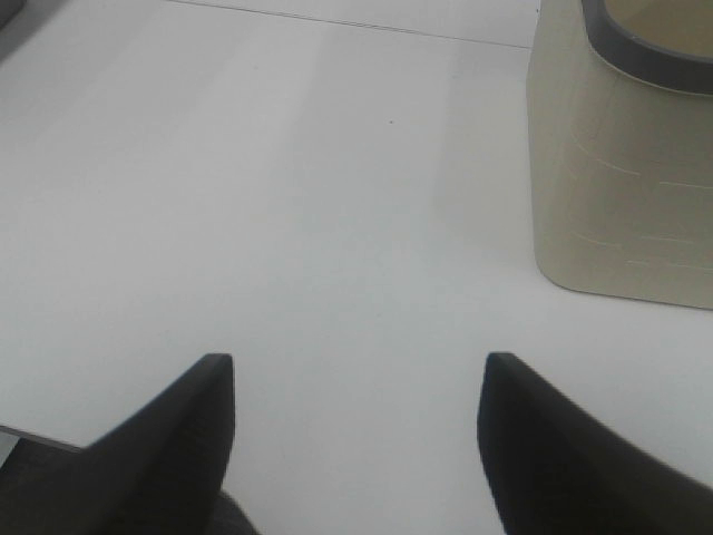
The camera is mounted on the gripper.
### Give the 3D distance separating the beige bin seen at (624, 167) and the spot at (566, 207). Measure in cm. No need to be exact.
About 6 centimeters apart.

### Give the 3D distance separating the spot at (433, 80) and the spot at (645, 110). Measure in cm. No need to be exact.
About 35 centimeters apart.

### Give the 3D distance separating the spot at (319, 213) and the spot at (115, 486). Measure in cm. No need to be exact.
About 43 centimeters apart.

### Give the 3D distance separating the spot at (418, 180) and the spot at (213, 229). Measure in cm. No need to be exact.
About 19 centimeters apart.

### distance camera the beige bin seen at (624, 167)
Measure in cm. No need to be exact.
34 centimeters from the camera.

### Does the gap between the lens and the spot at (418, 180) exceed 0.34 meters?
Yes.

